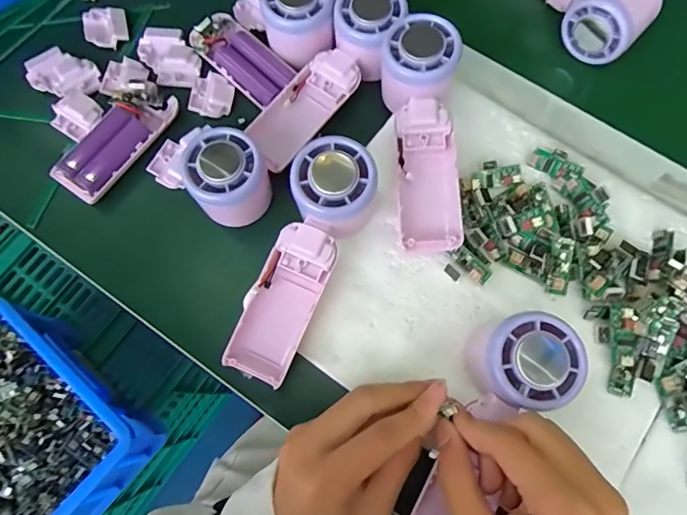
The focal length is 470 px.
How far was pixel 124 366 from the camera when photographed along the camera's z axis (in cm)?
65.7

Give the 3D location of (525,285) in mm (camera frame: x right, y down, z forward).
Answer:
(131, 20, 338)

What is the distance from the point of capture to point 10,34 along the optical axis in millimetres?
400

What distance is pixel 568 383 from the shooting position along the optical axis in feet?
0.88

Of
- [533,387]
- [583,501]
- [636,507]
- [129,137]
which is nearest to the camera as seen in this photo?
[583,501]

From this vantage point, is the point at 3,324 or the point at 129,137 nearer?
the point at 129,137

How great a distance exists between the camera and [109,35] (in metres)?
0.40

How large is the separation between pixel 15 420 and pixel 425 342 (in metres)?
0.49

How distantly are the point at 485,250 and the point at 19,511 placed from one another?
1.918 feet

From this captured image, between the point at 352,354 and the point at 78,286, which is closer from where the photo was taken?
the point at 352,354

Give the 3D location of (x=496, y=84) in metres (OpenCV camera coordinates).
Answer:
(0.127, -0.144, 0.391)

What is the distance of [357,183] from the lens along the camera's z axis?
301mm

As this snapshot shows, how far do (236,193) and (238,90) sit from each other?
4.81 inches

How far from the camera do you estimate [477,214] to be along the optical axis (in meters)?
0.34

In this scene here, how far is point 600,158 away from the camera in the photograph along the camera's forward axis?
1.246ft

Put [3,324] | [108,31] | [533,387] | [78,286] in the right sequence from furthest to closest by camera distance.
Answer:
[78,286], [3,324], [108,31], [533,387]

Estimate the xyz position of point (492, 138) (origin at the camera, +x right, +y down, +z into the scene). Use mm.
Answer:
(115, -92, 363)

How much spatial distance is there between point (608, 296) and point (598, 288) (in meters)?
0.01

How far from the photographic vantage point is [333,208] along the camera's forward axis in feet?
0.99

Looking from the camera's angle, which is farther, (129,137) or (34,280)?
(34,280)

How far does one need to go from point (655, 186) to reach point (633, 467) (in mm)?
214

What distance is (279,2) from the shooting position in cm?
35.8

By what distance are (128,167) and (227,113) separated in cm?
8.9
